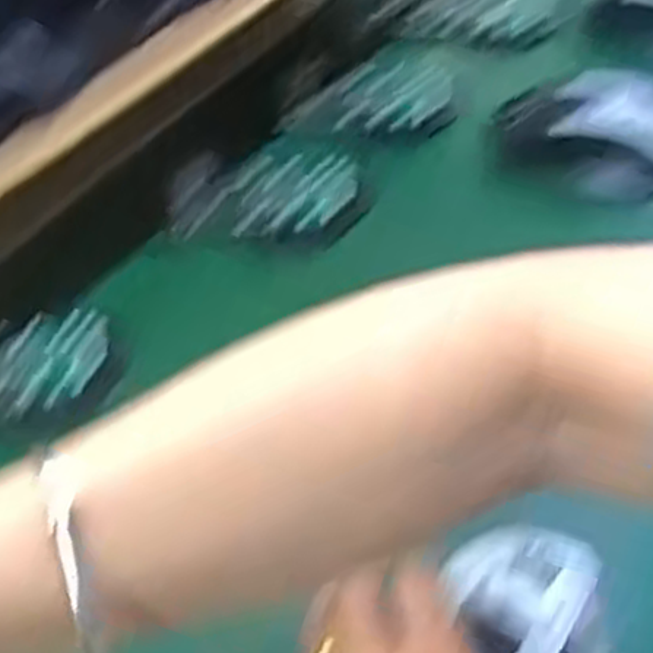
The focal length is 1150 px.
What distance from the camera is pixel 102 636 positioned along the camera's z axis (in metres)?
0.30

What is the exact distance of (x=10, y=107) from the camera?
0.57 meters

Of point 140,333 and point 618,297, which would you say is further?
point 140,333

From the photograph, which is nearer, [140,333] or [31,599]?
[31,599]

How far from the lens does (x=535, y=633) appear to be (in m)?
0.41

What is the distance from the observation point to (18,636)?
0.952 ft

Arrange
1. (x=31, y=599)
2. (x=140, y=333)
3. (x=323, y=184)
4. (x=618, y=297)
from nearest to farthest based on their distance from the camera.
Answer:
(x=31, y=599) → (x=618, y=297) → (x=140, y=333) → (x=323, y=184)

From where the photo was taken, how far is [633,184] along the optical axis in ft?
2.06

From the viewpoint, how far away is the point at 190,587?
30.9cm

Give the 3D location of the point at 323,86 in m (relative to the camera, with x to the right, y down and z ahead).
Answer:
(-0.002, -0.149, 0.712)

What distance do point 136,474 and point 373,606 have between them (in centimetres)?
13.5

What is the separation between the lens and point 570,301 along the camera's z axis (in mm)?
321

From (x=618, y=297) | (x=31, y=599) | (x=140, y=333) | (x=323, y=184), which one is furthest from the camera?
(x=323, y=184)

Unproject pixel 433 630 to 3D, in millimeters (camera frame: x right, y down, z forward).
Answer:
(36, 103, 390)

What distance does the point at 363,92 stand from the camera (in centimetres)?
70.4

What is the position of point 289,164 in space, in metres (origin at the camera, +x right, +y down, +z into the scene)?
(-0.021, -0.092, 0.650)

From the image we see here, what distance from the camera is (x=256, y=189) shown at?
642mm

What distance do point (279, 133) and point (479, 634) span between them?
36.1 centimetres

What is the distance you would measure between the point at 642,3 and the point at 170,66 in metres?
0.33

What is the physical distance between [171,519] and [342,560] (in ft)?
0.18

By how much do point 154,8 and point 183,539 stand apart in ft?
1.42

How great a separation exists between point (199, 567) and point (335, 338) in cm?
7.3
